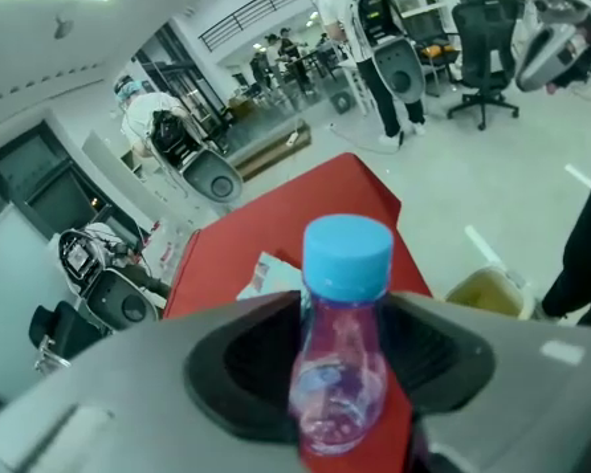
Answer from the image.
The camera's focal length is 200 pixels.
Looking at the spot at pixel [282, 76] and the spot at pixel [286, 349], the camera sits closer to the spot at pixel [286, 349].
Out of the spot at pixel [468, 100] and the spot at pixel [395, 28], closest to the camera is the spot at pixel [395, 28].
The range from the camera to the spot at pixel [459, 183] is 99 centimeters.
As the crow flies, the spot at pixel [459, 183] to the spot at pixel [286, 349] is 142 centimeters.
